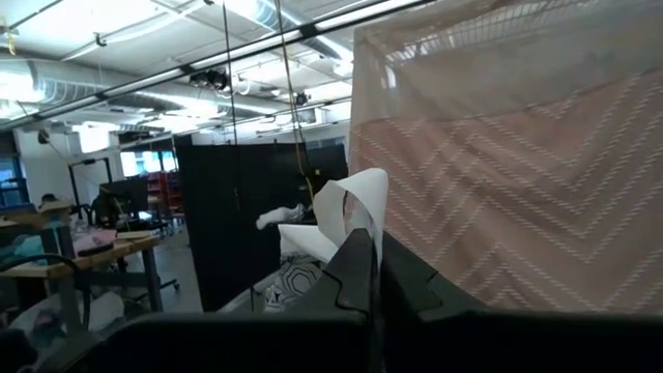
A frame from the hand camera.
Operator: Would you say pixel (635, 77) or pixel (45, 57) is farther from the camera?
Robot: pixel (45, 57)
Operator: Would you say pixel (370, 78) or pixel (599, 58) is farther from the camera?
Robot: pixel (370, 78)
Operator: Would you say pixel (201, 242) or pixel (317, 118) is farther from the camera?
Robot: pixel (317, 118)
Operator: depth of pixel (508, 22)
Report lengths in cm. Digits only.
Robot: 76.4
Operator: Distance between pixel (635, 77) and pixel (201, 242) please
Report lengths in cm. Digits only.
Robot: 309.9
